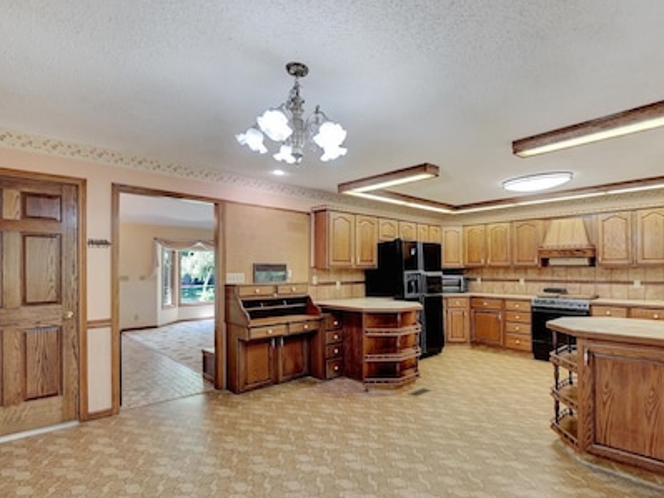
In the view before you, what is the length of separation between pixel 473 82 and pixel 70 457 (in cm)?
369

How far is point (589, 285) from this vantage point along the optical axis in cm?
545

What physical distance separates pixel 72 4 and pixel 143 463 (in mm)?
2661

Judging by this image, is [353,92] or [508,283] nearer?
[353,92]

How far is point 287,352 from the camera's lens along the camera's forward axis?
4.70 m

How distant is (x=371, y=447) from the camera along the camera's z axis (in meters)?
2.85

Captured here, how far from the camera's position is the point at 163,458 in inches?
115

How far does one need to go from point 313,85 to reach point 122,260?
8.20 meters

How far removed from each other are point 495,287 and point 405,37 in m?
5.69

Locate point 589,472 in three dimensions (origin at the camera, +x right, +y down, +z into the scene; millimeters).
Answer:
(1667, 1436, 2258)

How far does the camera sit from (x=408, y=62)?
212 cm

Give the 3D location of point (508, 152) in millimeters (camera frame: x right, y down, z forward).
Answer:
(1675, -894, 3580)

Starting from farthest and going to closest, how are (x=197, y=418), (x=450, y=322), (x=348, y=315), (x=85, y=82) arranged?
(x=450, y=322) > (x=348, y=315) > (x=197, y=418) > (x=85, y=82)

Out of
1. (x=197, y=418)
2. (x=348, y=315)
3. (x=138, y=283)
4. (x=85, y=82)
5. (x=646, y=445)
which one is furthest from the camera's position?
(x=138, y=283)

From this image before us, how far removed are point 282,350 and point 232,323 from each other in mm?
628

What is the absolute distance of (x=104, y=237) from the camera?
3957 millimetres

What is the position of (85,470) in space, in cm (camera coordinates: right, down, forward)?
(-158, 148, 282)

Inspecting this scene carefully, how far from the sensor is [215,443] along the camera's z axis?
311 centimetres

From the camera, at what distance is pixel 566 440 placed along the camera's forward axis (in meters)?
2.51

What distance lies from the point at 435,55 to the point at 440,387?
3.39 metres

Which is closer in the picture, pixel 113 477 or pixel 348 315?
pixel 113 477

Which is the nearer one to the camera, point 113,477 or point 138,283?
point 113,477

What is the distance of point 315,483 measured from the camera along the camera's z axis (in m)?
2.40
